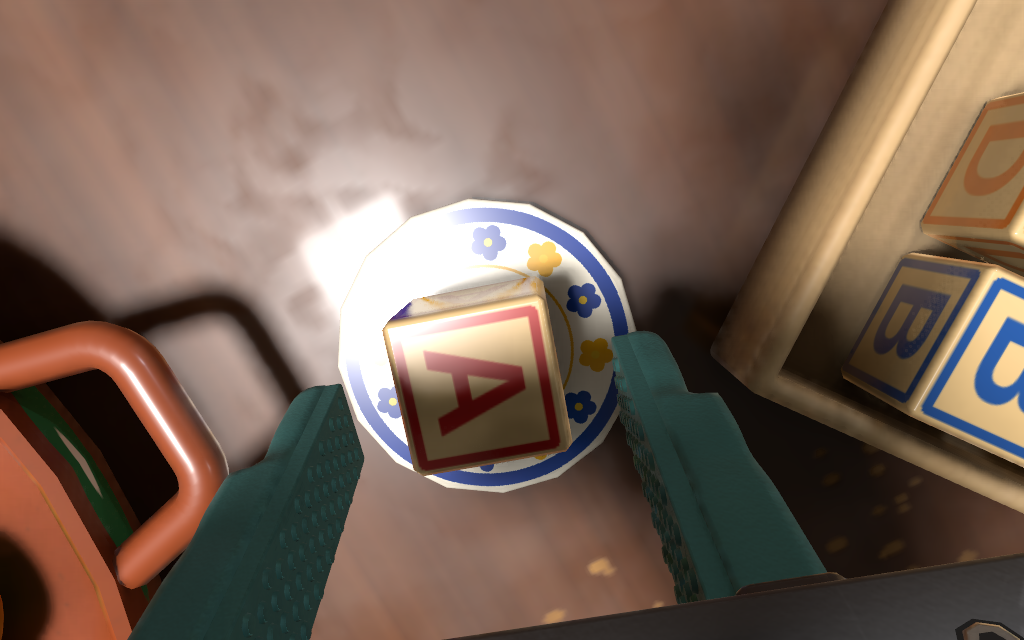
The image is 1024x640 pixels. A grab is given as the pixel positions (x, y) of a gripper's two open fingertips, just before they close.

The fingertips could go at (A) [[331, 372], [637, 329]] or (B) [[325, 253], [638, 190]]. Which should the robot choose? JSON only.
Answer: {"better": "A", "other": "misses"}

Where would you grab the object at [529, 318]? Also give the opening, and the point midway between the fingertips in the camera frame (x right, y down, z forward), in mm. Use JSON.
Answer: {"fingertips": [[376, 379], [595, 338]], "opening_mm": 63, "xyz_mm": [-8, 11, 197]}

